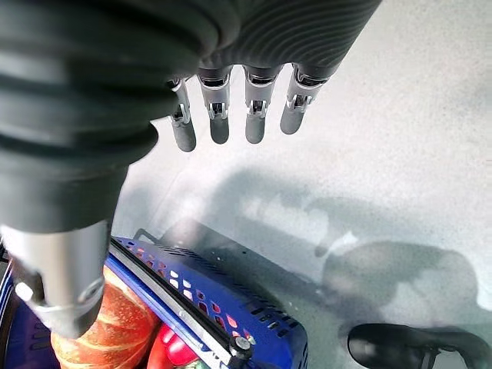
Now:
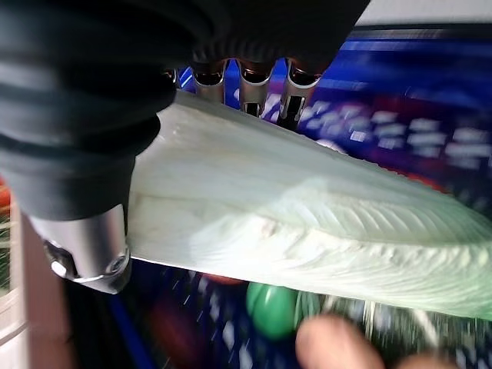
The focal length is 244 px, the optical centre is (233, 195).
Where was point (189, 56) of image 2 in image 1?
on the gripper
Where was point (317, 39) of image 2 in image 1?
on the gripper
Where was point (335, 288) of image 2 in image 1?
out of view
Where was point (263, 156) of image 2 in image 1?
out of view
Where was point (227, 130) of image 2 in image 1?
out of view
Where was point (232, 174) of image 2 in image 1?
out of view
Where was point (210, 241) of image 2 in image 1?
out of view
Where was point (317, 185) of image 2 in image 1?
out of view
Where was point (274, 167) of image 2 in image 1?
out of view
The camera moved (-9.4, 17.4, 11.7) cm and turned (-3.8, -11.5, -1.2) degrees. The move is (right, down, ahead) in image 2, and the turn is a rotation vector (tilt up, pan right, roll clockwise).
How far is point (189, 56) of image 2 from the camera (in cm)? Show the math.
Same point in image 1: it moves with the camera, so can't triangulate
Depth by eye ≈ 6.0 cm
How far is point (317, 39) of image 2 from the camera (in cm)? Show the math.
Same point in image 1: it moves with the camera, so can't triangulate
Depth by eye ≈ 7.4 cm
